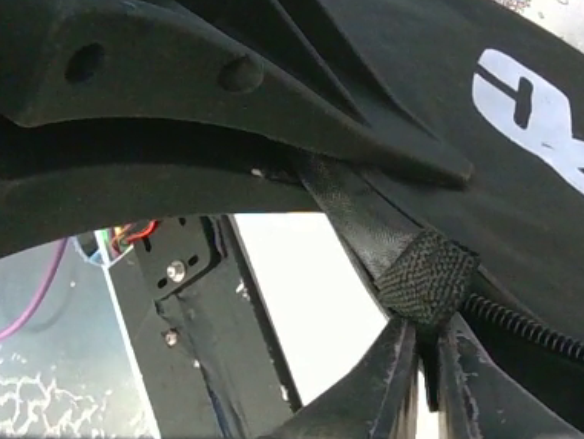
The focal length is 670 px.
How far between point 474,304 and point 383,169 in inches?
1.74

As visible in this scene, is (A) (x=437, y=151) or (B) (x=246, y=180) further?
(A) (x=437, y=151)

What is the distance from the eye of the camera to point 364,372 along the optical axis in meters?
0.103

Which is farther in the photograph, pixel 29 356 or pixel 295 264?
pixel 29 356

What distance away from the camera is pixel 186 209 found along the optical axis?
6.11 inches

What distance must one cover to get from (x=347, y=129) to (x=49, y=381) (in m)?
0.517

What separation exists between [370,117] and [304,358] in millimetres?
290

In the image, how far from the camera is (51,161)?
125 millimetres

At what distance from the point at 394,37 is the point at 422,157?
7.6 centimetres

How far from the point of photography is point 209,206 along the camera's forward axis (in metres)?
0.158

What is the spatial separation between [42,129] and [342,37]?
0.283 feet

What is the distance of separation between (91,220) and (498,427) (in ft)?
0.307

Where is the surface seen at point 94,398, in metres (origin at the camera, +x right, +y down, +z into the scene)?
(-0.152, 0.142, 0.562)

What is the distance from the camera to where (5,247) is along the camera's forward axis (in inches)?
5.10

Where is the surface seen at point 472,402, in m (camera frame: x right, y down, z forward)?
(0.025, 0.025, 0.087)

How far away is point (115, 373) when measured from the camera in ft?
1.792

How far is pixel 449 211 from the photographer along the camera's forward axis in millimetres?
168

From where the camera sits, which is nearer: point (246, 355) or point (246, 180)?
point (246, 180)

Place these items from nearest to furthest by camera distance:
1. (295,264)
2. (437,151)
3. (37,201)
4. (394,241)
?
(37,201), (394,241), (437,151), (295,264)

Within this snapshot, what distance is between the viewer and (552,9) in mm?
347

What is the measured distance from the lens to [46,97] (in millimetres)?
109

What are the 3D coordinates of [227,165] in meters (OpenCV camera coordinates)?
(-0.013, -0.012, 0.152)

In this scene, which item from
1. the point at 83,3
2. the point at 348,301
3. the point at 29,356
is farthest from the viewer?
the point at 29,356
